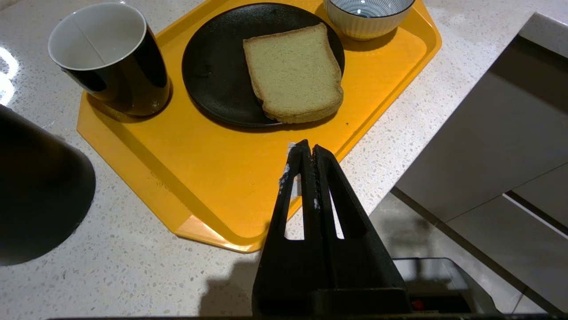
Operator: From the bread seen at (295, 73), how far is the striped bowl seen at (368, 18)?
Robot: It's about 105 mm.
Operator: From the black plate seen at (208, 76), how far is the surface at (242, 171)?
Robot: It's about 135 mm.
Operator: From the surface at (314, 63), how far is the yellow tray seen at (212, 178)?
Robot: It's about 181 mm.
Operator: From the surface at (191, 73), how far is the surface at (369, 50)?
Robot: It's about 240 mm.
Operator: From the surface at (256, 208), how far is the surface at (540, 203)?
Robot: It's about 754 mm.
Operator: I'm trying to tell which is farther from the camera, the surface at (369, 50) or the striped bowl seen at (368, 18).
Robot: The surface at (369, 50) lies farther out.
